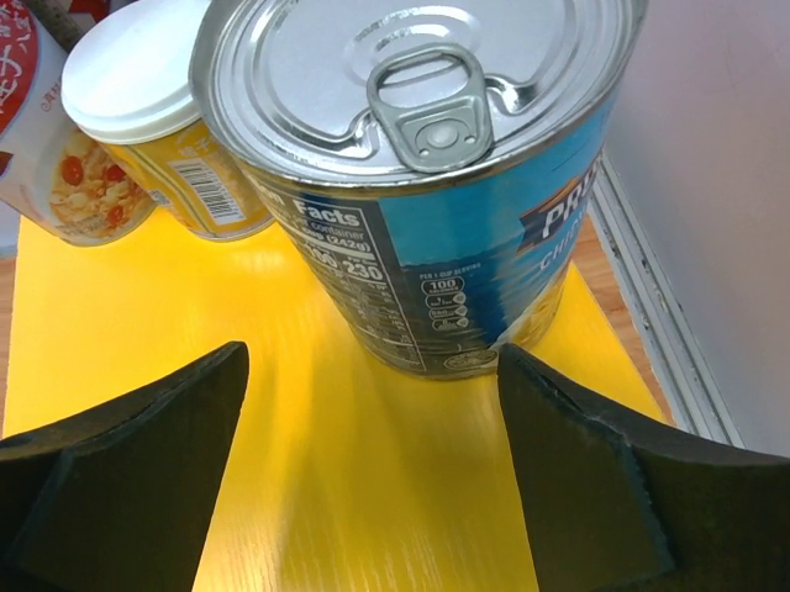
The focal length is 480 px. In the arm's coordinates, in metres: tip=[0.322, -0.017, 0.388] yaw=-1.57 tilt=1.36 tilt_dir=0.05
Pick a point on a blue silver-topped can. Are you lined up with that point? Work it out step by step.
Blue silver-topped can: pixel (421, 142)
Spot straight below the gripper: (370, 356)
Gap right in the image ~ 0.027 m
Gap up in the image ~ 0.002 m
Image right, in the arm's axes = (cos(yaw), sin(yaw)) = (cos(-1.57), sin(-1.57)) = (0.001, -1.000)
Image up, in the arm's axes = (-sin(yaw), cos(yaw)) = (1.000, 0.001)
Move = gap right * image right + gap up * image up = 0.027 * (0.001, -1.000) + 0.002 * (1.000, 0.001) = (0.002, -0.027) m
New position = tip + move = (0.322, -0.017) + (0.002, -0.027) = (0.324, -0.044) m
Length of the move = sqrt(0.002**2 + (-0.027)**2) = 0.027 m
Lined up (within 0.02 m)? 0.027 >= 0.02, so no
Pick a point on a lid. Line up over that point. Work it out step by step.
Lid: pixel (336, 93)
Spot straight below the gripper: (370, 356)
Gap right in the image ~ 0.013 m (measured parallel to the ground, though from here the point appears left of the landing spot)
Gap up in the image ~ 0.016 m
Image right, in the arm's axes = (cos(yaw), sin(yaw)) = (cos(-1.57), sin(-1.57)) = (0.001, -1.000)
Image up, in the arm's axes = (-sin(yaw), cos(yaw)) = (1.000, 0.001)
Move = gap right * image right + gap up * image up = 0.013 * (0.001, -1.000) + 0.016 * (1.000, 0.001) = (0.016, -0.013) m
New position = tip + move = (0.322, -0.017) + (0.016, -0.013) = (0.338, -0.030) m
Length of the move = sqrt(0.016**2 + (-0.013)**2) = 0.021 m
Lined up before the move (within 0.02 m)? 0.021 >= 0.02, so no
